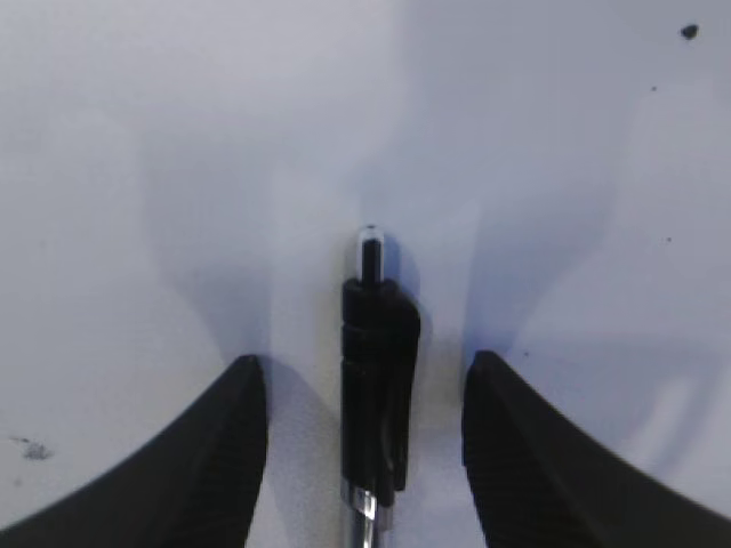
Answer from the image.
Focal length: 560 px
What's the distance from my viewpoint to the point at (666, 290)?
=> 12.2 centimetres
Can you tell how far the pen at pixel (377, 377) is from the camera?
=> 11.2 centimetres
Which is more close to camera, the point at (647, 389) or the point at (9, 111)?
=> the point at (9, 111)
How far do you reckon the point at (464, 508) is from the pen at pixel (377, 377)?
=> 4.5 centimetres
Would you say the point at (404, 523) is behind the point at (167, 195), depth-wise, from the camera's view?
=> yes
In this picture, how far from the camera is the point at (464, 508)?
=> 13.2 centimetres
What's the depth of the point at (546, 267) in this frame?
=> 11.9 centimetres
Please determine how far apart the point at (167, 195) and the point at (546, 267) are.
=> 7.9 centimetres
